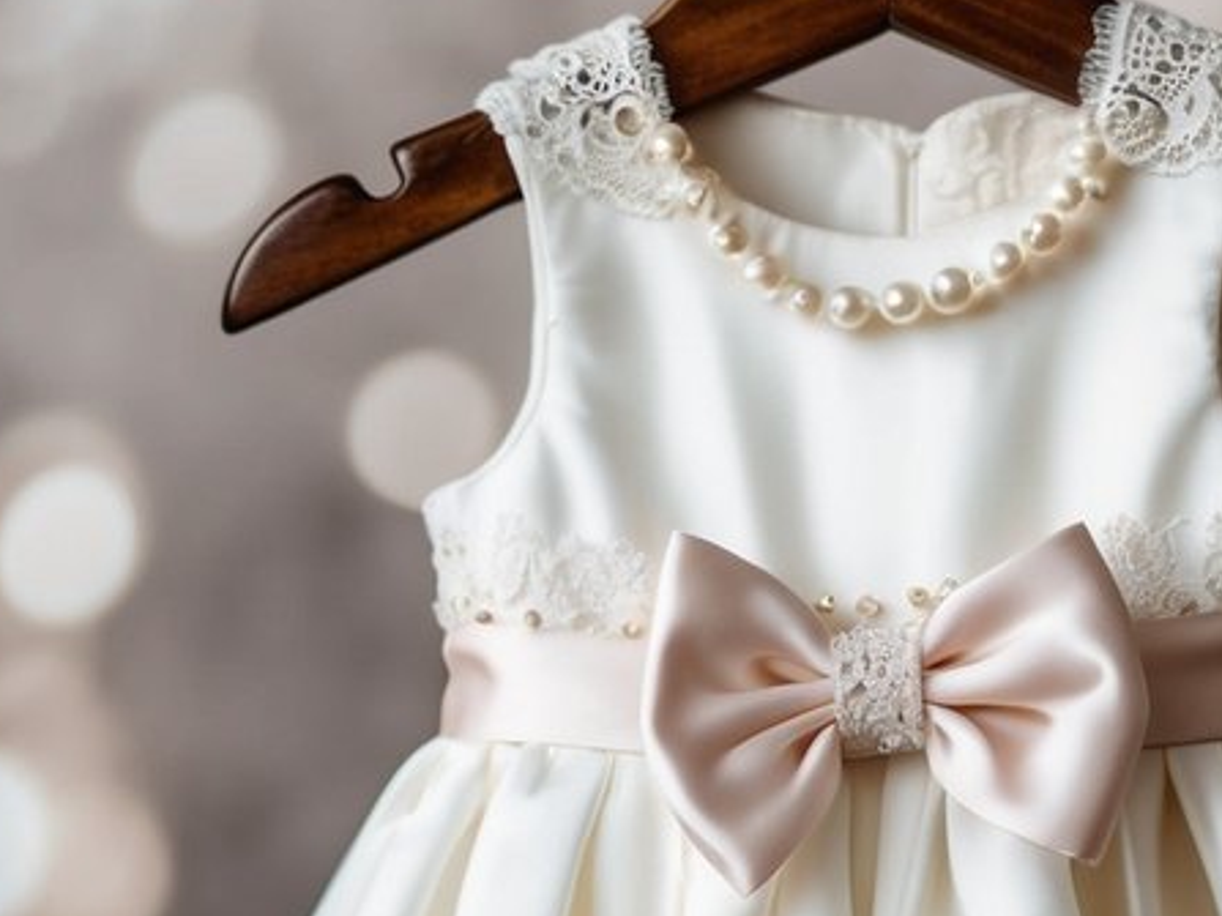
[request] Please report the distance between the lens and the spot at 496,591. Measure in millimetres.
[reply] About 959 mm.
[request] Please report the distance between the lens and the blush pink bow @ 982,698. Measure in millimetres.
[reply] About 921 mm.
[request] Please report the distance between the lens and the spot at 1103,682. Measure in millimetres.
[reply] About 907 mm.
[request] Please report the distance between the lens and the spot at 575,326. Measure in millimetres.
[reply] About 963 mm.
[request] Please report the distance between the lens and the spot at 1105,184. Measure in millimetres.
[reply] About 967 mm.
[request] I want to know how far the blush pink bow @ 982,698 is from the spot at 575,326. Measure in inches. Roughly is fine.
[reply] About 5 in.
